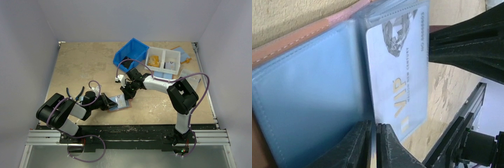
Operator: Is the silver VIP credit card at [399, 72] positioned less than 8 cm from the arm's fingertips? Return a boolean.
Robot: True
